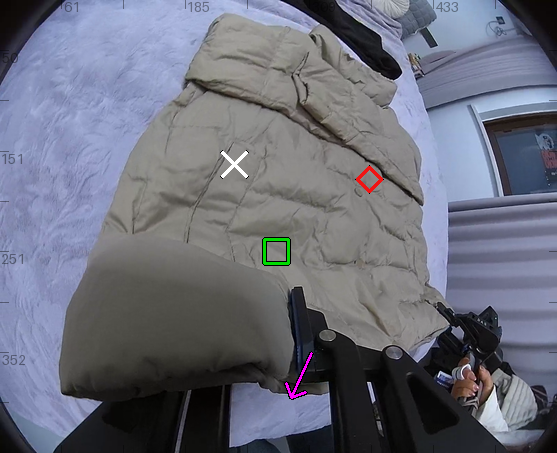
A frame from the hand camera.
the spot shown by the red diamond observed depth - 12.7 inches
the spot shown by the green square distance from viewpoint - 7.9 inches
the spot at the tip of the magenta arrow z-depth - 7.5 inches
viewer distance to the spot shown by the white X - 7.6 inches
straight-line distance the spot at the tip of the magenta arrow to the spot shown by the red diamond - 13.1 inches
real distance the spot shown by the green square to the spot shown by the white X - 3.6 inches
